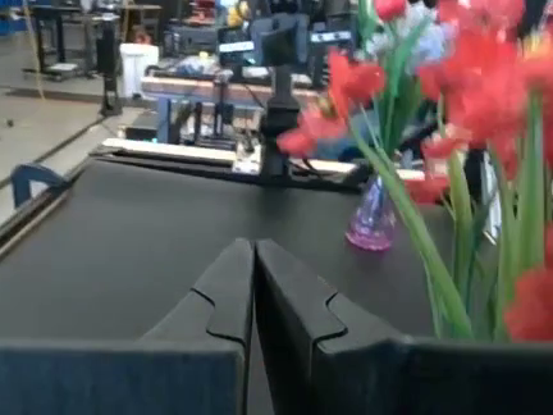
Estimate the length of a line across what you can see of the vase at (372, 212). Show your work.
Physical size ≈ 5.4 cm
Opposite edges: (357, 208), (394, 219)
Size in pixels = √((394 - 357)² + (219 - 208)²) = 39 px
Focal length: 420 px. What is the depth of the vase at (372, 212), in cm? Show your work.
Distance from the camera = focal length × physical size / size in pixels = 420 × 5.4 / 39 = 58.2 cm
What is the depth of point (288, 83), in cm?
76.8
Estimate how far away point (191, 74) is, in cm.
194.8
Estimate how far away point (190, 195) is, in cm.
74.6
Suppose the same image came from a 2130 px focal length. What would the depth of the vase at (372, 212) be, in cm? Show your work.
Distance from the camera = focal length × physical size / size in pixels = 2130 × 5.4 / 39 = 294.9 cm
